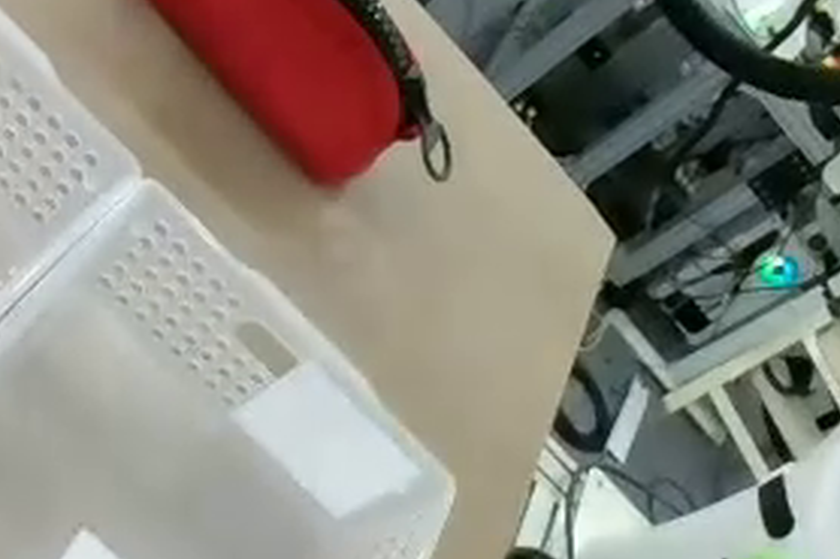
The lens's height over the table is 407 mm.
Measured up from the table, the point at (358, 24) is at 88 mm.
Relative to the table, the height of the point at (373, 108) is 59 mm.
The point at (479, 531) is 0 mm above the table.
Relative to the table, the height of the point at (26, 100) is 60 mm.
